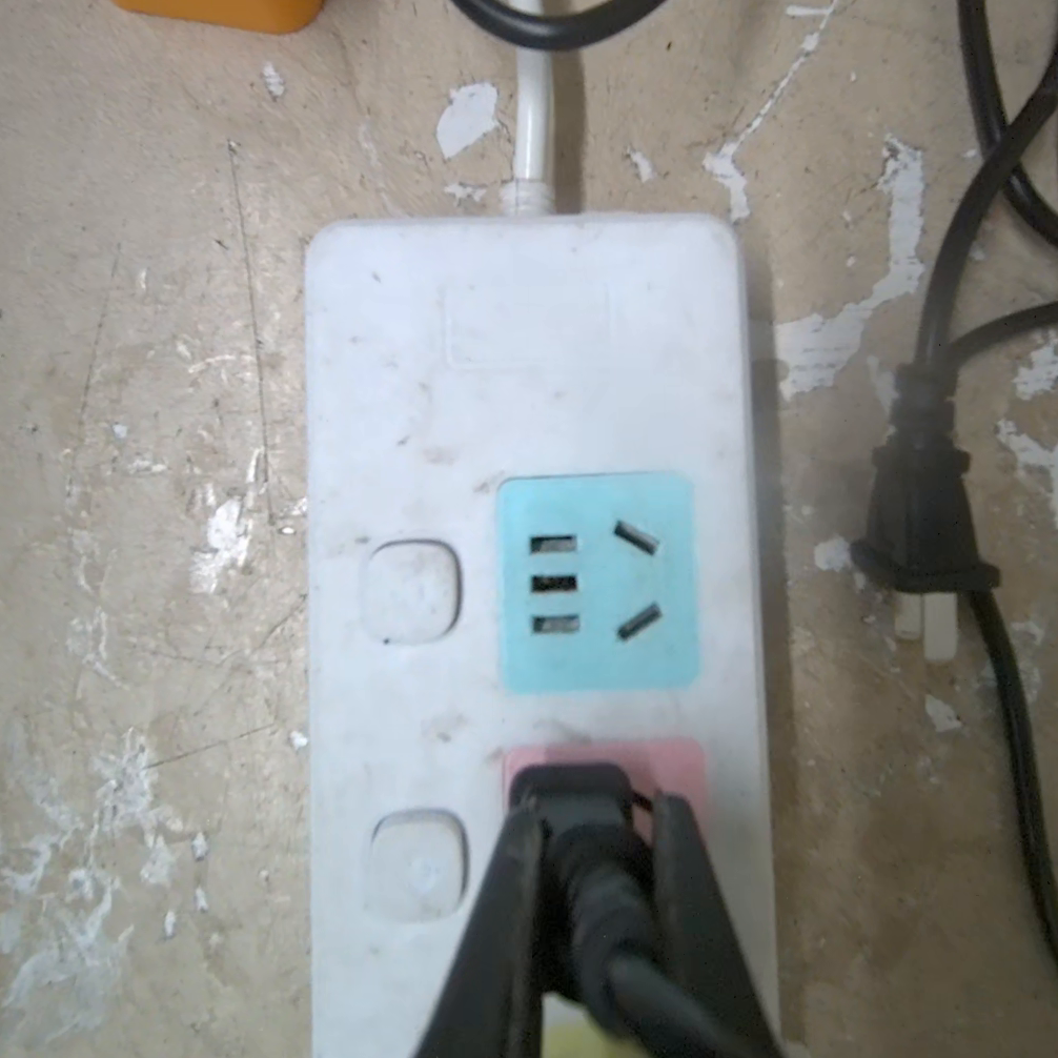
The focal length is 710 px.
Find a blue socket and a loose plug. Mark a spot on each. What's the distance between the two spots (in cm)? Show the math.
Blue socket: at (594, 581), depth ≈ 11.7 cm
Loose plug: at (922, 526), depth ≈ 13.0 cm
Offset across the image ≈ 6.1 cm
Depth offset = 13.0 − 11.7 = 1.3 cm
Total distance = √(offset across the image² + depth offset²) = √(6.1² + 1.3²) = 6.2 cm
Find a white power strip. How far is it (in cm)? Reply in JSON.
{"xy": [523, 339], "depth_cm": 12.1}
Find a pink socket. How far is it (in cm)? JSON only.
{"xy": [684, 765], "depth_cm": 11.5}
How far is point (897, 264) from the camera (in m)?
0.16
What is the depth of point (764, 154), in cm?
15.8
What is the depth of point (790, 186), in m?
0.16
